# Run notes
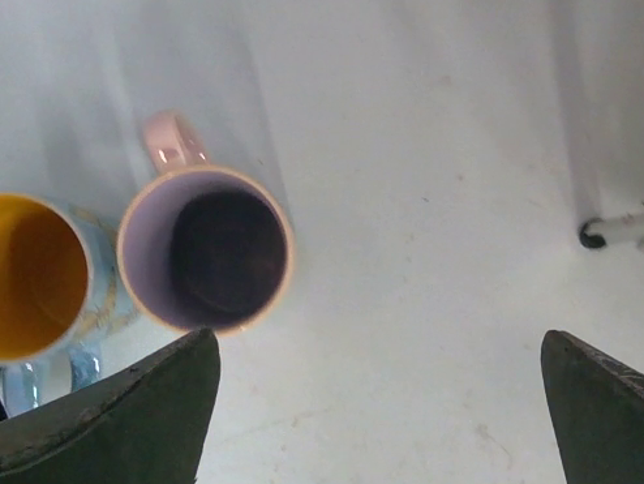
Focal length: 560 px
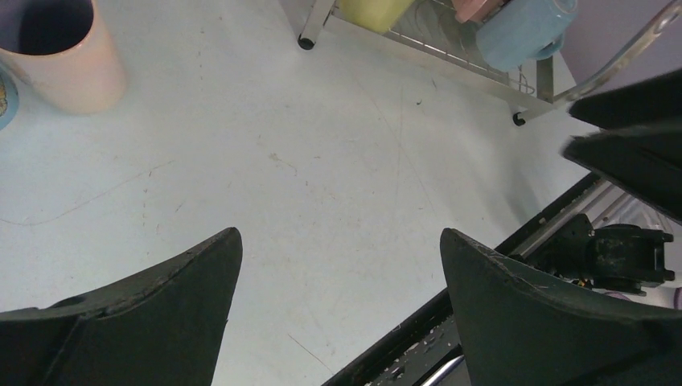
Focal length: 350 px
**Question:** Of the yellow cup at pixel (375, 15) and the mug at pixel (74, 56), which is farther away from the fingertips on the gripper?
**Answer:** the yellow cup

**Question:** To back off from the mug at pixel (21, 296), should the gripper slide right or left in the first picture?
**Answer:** right

